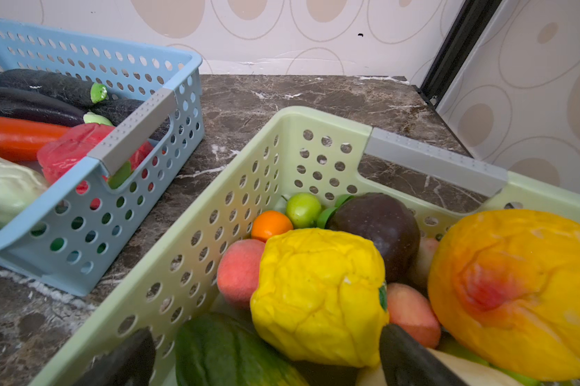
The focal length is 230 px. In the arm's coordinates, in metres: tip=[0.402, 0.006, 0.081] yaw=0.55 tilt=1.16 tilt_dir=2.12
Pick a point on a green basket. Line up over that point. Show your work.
Green basket: pixel (303, 153)
Spot straight below the gripper: (264, 349)
Error right in the picture ≈ 0.030 m
Error up in the picture ≈ 0.128 m
Picture right, in the arm's axes = (cos(yaw), sin(yaw)) = (cos(0.55), sin(0.55)) = (0.853, 0.523)
Picture up, in the arm's axes = (-sin(yaw), cos(yaw)) = (-0.523, 0.853)
Move = error right × picture right + error up × picture up = 0.030 × (0.853, 0.523) + 0.128 × (-0.523, 0.853) = (-0.041, 0.125) m
Target = tip + move = (0.402, 0.006) + (-0.041, 0.125) = (0.361, 0.131) m
Distance to move = √((-0.041)² + 0.125²) = 0.132 m
Lined up already (within 0.02 m)? 0.132 ≥ 0.02, so no
